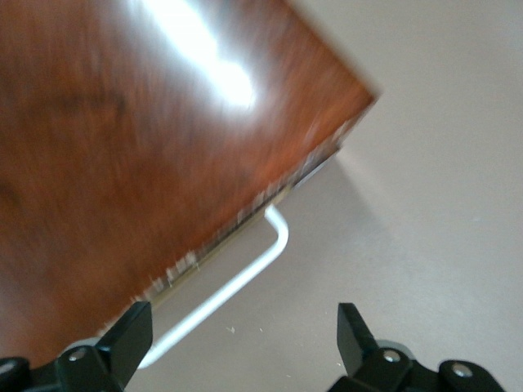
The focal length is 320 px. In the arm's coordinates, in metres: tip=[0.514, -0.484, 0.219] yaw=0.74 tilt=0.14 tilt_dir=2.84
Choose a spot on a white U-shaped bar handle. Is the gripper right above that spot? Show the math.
White U-shaped bar handle: pixel (237, 283)
Spot straight below the gripper: (269, 256)
Offset right in the image ~ -0.040 m
Offset up in the image ~ -0.033 m
Image right, in the arm's axes = (cos(yaw), sin(yaw)) = (cos(0.74), sin(0.74)) = (0.738, 0.674)
Image up, in the arm's axes = (-sin(yaw), cos(yaw)) = (-0.674, 0.738)
Move = offset right * image right + offset up * image up = -0.040 * (0.738, 0.674) + (-0.033) * (-0.674, 0.738) = (-0.007, -0.051) m
Goal = tip + move = (0.514, -0.484) + (-0.007, -0.051) = (0.507, -0.535) m
Distance to move = sqrt((-0.007)**2 + (-0.051)**2) = 0.051 m
Lined up (within 0.02 m)? 0.051 >= 0.02, so no
